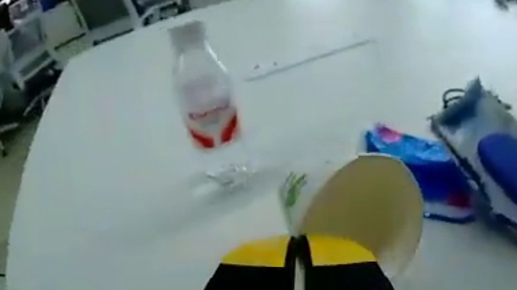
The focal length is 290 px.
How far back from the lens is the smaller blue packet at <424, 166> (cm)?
~26.5cm
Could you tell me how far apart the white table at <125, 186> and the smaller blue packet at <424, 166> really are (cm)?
~34.3cm
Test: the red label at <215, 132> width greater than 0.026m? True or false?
true
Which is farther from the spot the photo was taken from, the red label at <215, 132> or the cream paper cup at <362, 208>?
the red label
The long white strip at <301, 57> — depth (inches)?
~20.9in
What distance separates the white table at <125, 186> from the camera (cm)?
~30.6cm
